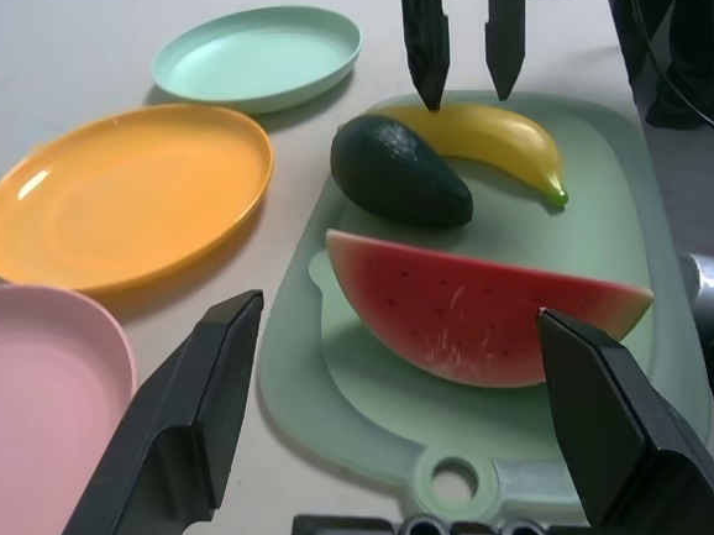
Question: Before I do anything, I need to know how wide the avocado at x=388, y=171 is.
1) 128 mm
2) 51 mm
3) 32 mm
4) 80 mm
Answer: 2)

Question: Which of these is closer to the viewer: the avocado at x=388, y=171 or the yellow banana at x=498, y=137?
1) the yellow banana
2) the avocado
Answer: 2)

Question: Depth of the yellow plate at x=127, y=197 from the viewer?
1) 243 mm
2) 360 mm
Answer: 2)

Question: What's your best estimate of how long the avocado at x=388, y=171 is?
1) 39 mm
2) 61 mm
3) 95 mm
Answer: 3)

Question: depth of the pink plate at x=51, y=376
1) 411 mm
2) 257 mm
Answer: 2)

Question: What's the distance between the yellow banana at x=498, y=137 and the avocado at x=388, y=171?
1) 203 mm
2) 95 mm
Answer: 2)

